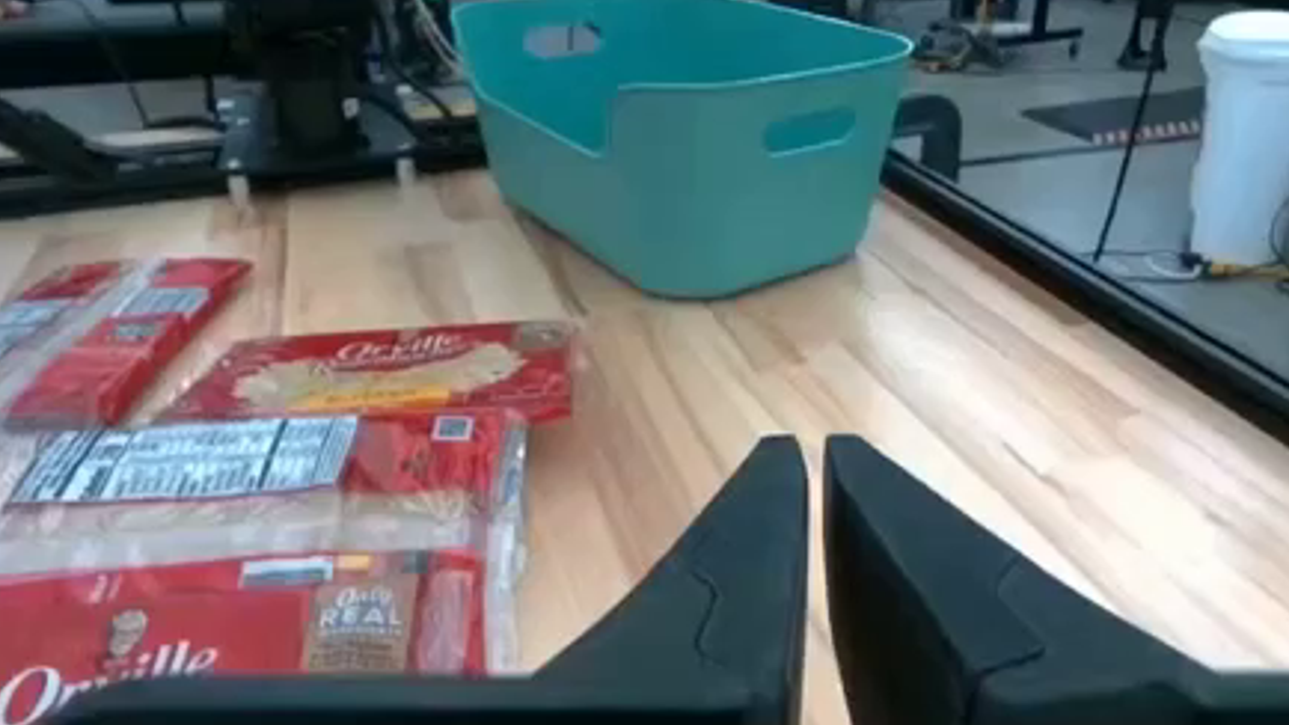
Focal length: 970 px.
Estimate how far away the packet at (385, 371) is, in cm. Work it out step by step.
True span: about 15.7 cm
Endpoints: (209, 371), (568, 371)
Span in the image = 568 - 209 = 359 px
Distance from the camera = focal length * true span / span in the image = 970 * 15.7 / 359 = 42.4 cm
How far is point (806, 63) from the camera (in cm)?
61.6
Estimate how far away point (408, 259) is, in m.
0.564
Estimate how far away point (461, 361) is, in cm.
41.8
